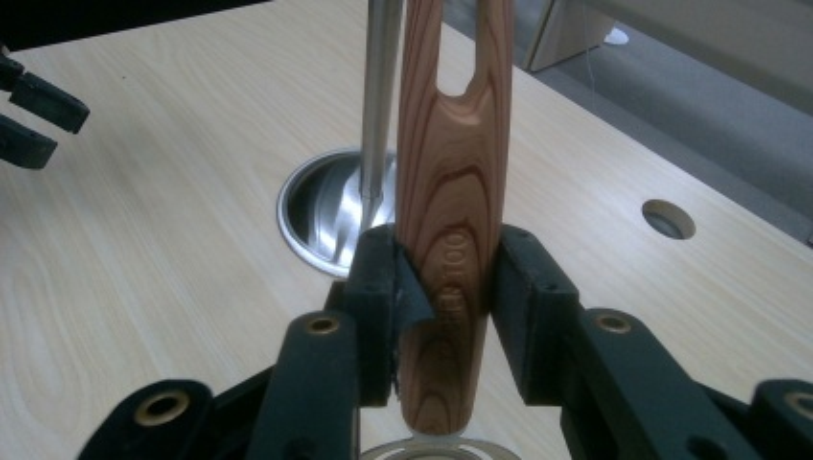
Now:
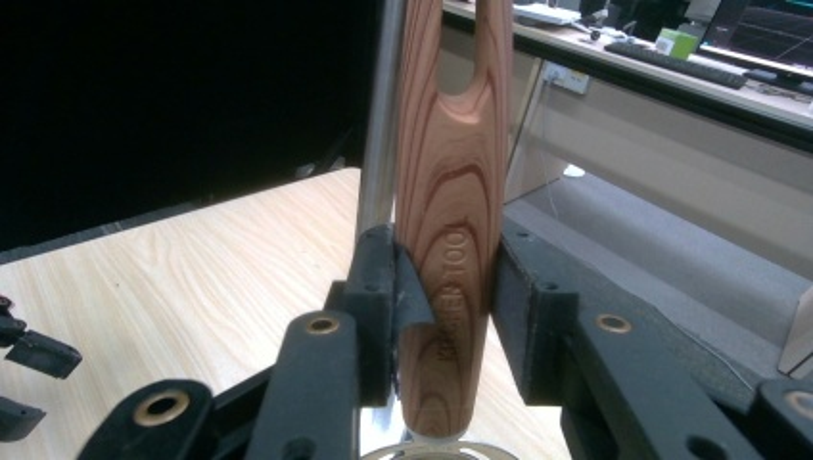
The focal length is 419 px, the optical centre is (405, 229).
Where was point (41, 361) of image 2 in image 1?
[46, 108]
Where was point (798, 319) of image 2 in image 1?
out of view
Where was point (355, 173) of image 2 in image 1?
out of view
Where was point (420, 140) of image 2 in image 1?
moved
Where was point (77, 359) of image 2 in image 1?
[85, 112]
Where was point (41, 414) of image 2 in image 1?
[52, 144]
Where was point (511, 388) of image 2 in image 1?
[540, 182]
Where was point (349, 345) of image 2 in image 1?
on the gripper
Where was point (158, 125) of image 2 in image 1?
out of view
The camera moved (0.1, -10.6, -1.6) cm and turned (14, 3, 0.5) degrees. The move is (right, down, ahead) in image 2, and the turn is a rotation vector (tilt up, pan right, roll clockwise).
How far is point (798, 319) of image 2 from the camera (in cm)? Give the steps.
In image 1: out of view, so can't triangulate
Estimated depth ≈ 157.7 cm
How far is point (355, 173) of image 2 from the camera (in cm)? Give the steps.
In image 1: out of view, so can't triangulate
Estimated depth ≈ 69.5 cm
